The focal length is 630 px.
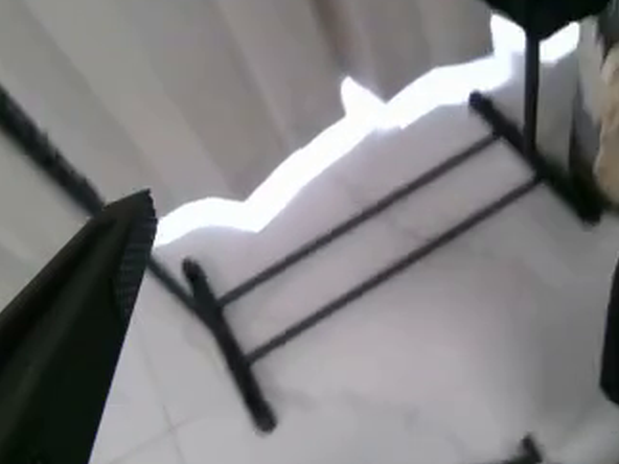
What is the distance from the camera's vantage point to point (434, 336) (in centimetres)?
110.5

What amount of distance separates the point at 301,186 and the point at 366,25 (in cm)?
35.8

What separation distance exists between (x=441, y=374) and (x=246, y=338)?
377 mm

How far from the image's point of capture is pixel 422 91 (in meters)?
1.362

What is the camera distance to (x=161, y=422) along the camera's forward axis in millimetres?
1139

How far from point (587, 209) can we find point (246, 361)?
2.286 ft

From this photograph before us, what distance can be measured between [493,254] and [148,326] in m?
0.688

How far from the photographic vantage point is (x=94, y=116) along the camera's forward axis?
43.32 inches

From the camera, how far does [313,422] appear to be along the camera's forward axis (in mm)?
1074

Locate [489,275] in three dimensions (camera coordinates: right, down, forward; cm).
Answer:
(33.5, 8.1, 113.7)

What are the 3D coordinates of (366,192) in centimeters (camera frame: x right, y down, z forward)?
(12.1, -8.1, 129.6)

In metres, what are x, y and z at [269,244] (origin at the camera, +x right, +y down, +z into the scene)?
(-0.082, 0.026, 1.288)

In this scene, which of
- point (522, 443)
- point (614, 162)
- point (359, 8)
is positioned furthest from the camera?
point (359, 8)

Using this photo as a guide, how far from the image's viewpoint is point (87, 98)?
42.20 inches

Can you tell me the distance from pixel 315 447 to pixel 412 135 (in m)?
0.677

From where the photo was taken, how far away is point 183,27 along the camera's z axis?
40.37 inches

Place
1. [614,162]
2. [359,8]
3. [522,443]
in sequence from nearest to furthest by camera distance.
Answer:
[614,162]
[522,443]
[359,8]

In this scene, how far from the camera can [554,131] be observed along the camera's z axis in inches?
47.48

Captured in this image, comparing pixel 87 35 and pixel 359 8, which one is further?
pixel 359 8

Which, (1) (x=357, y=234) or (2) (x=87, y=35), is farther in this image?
(1) (x=357, y=234)

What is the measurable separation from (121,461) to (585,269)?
0.899 metres

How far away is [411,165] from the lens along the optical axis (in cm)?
130.0
